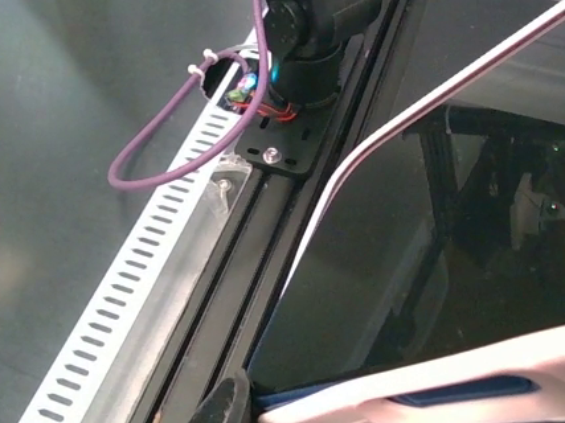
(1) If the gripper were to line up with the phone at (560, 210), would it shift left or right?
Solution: right
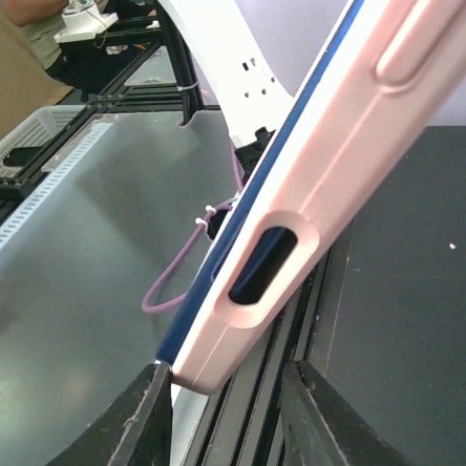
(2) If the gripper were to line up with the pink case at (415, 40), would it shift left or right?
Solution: right
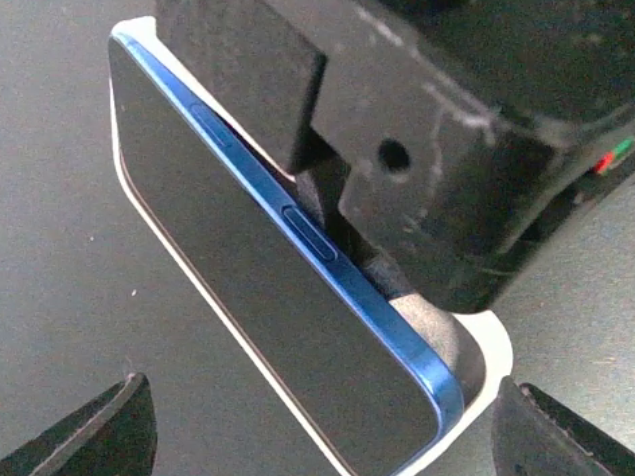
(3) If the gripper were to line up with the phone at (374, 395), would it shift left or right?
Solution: right
